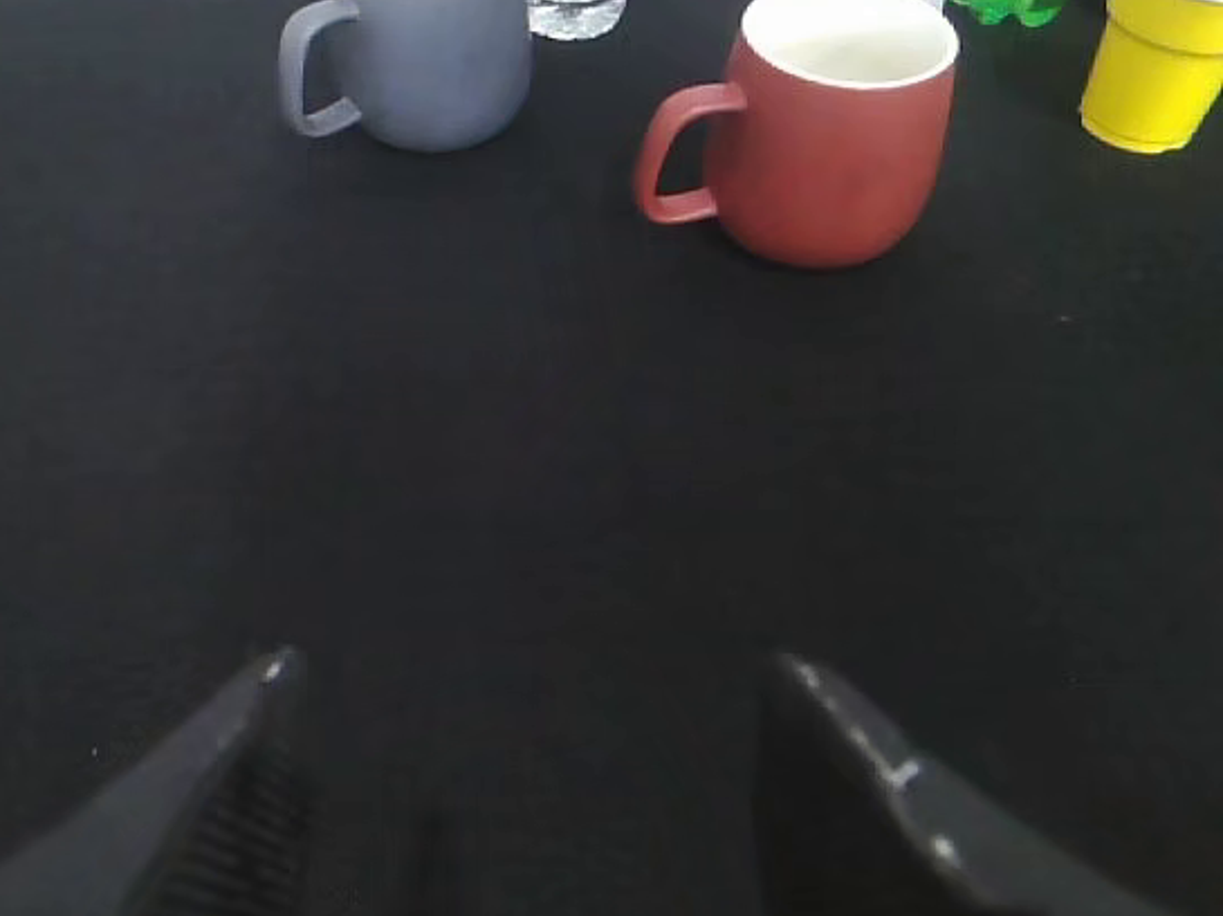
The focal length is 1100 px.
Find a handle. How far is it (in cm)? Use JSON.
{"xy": [701, 102], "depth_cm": 41.5}
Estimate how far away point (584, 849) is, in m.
0.28
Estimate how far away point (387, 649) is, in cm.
32.3
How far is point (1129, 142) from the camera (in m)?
0.50
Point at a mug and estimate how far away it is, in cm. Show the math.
Location: (831, 104)
Opposite edges: (711, 84), (939, 158)
Span in pixels = sqrt((939 - 711)^2 + (158 - 84)^2) = 240 px
True span ≈ 9.0 cm
Depth = focal length * true span / span in pixels = 1100 * 9.0 / 240 = 41.2 cm
